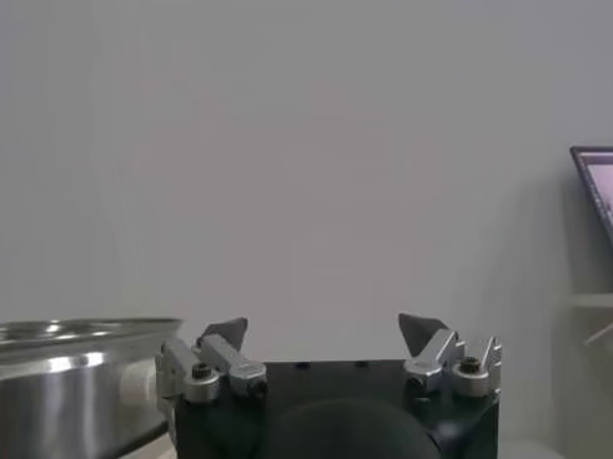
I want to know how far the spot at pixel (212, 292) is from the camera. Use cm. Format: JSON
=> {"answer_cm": 63.9}
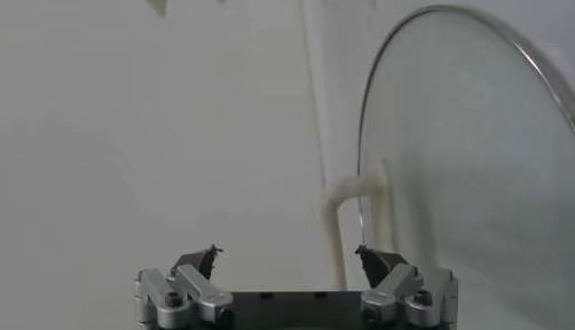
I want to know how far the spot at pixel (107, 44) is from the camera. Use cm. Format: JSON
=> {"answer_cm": 58.6}
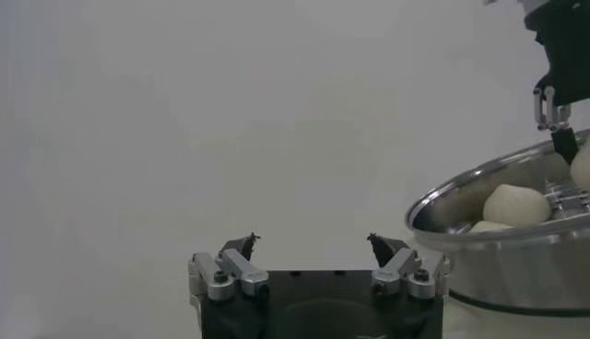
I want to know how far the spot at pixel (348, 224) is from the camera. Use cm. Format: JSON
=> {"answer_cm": 61.9}
